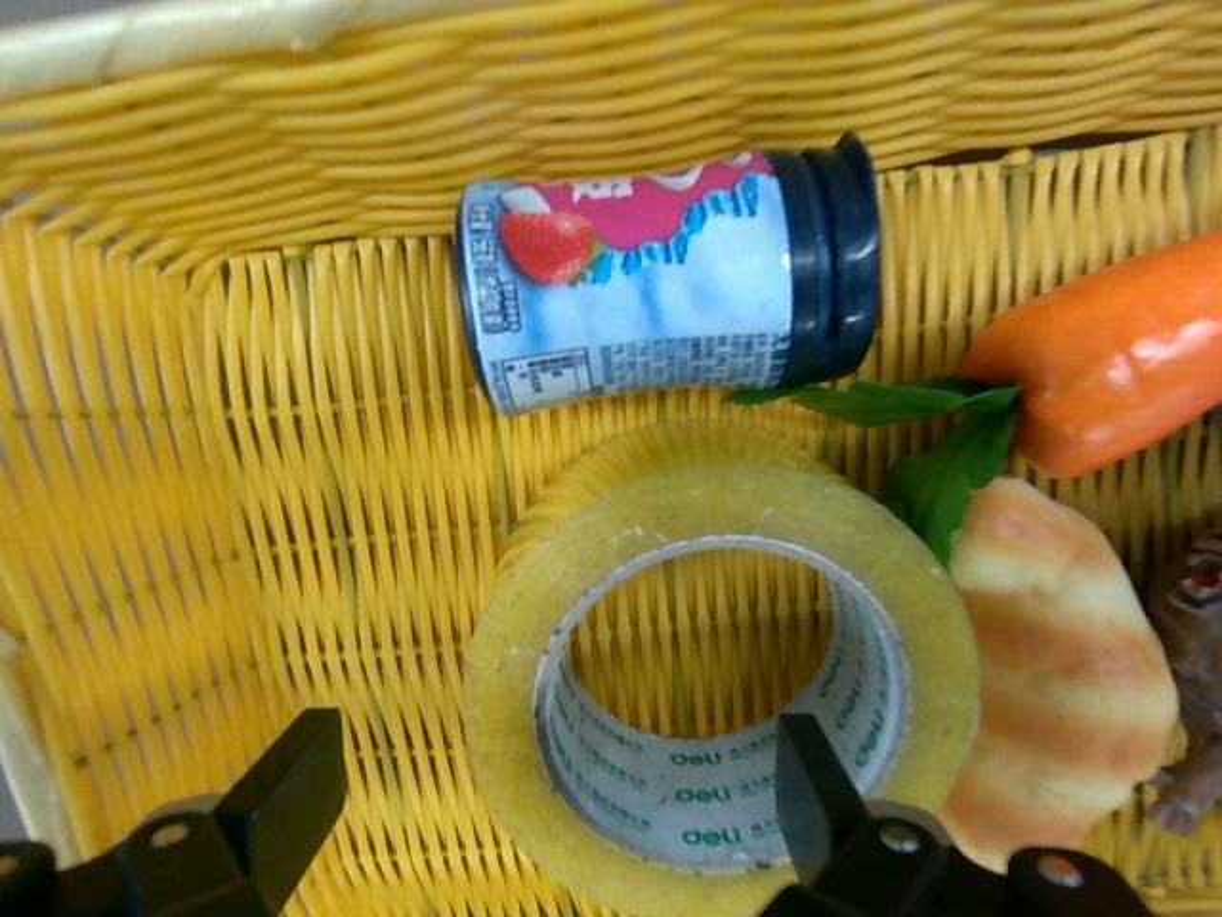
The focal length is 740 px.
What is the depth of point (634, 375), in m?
0.15
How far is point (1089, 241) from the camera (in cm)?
17.9
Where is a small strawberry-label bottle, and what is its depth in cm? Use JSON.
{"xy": [659, 277], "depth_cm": 13.7}
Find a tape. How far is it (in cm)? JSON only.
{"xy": [659, 503], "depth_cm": 15.0}
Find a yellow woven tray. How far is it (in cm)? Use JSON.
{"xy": [287, 115], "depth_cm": 13.2}
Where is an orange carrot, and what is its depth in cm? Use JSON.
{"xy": [1129, 375], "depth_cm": 15.3}
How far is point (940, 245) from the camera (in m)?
0.18
